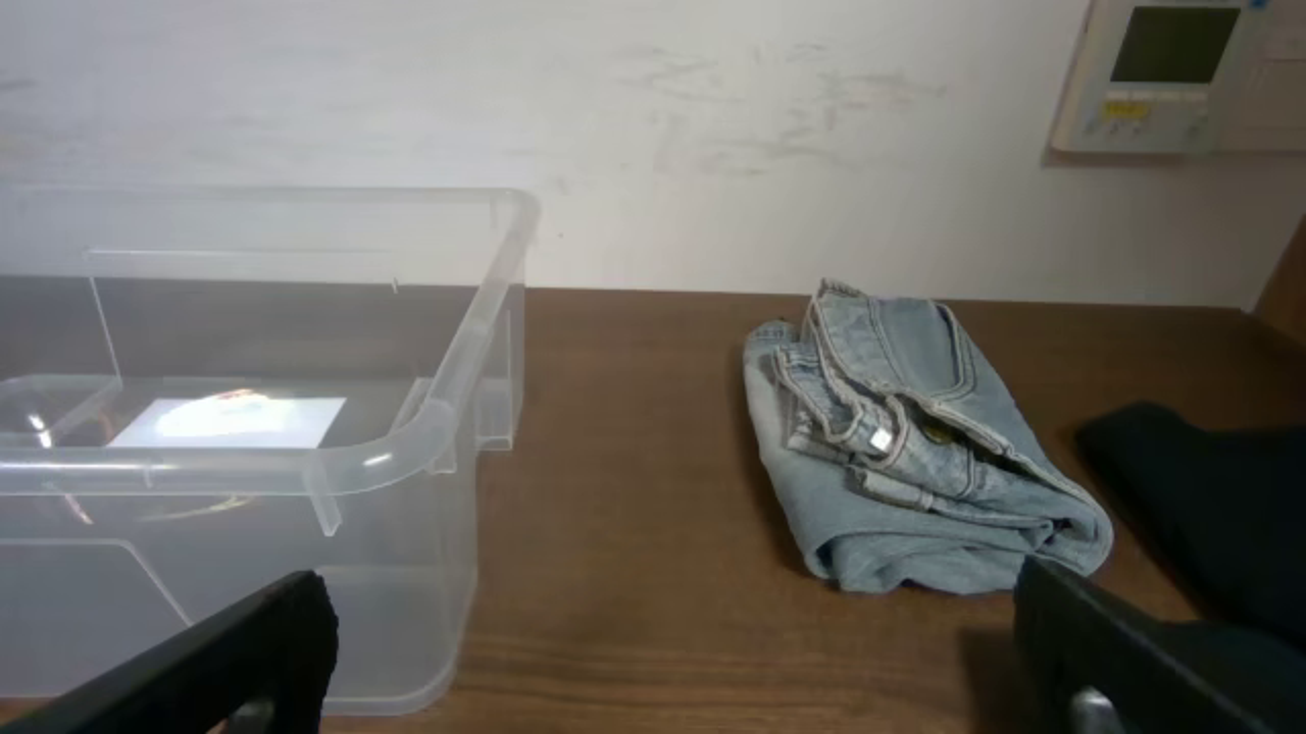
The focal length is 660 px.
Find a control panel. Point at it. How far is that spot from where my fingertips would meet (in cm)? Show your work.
Where the fingertips would meet: pixel (645, 607), depth ≈ 9.5 cm
Control panel: pixel (1182, 76), depth ≈ 53.6 cm
Ahead = object depth − fingertip depth = 53.6 − 9.5 = 44.1 cm
Right of the fingertips ≈ 43.8 cm
Down from the fingertips ≈ -27.1 cm
Total distance = √(ahead² + right² + down²) = √(44.1² + 43.8² + (-27.1)²) = 67.8 cm
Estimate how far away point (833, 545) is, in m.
0.31
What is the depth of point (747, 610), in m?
0.30
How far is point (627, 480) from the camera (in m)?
0.39
